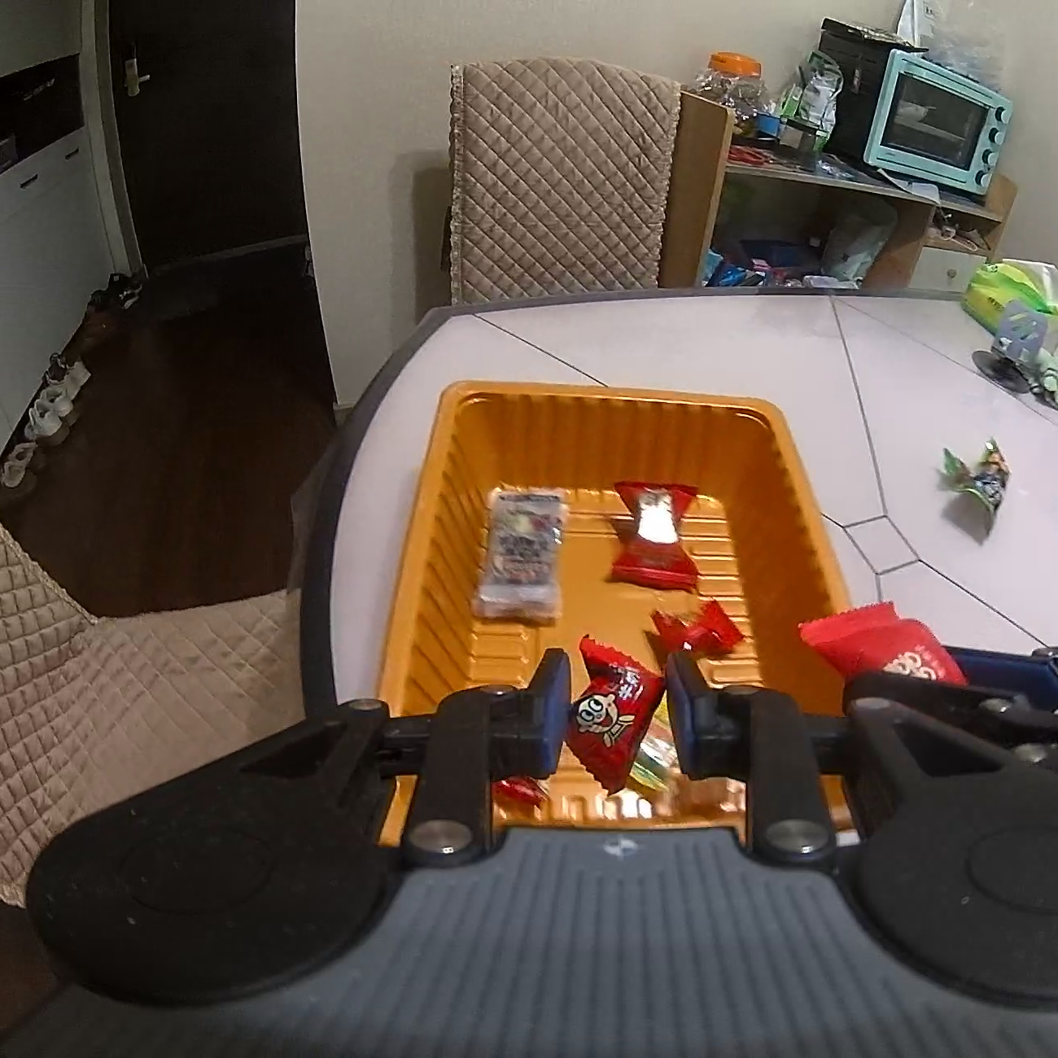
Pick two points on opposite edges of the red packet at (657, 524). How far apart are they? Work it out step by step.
Physical span ≈ 6.2 cm
Edges: (654, 587), (659, 484)
Apparent span = √((659 - 654)² + (587 - 484)²) = 103 px
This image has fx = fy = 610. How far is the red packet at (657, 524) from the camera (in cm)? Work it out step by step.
Distance = focal length · physical span / apparent span = 610 · 6.2 / 103 = 36.7 cm
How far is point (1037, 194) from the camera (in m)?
1.10
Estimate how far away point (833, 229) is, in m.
1.41
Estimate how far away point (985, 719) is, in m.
0.12
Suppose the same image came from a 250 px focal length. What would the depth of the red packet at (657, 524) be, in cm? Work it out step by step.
Distance = focal length · physical span / apparent span = 250 · 6.2 / 103 = 15.0 cm
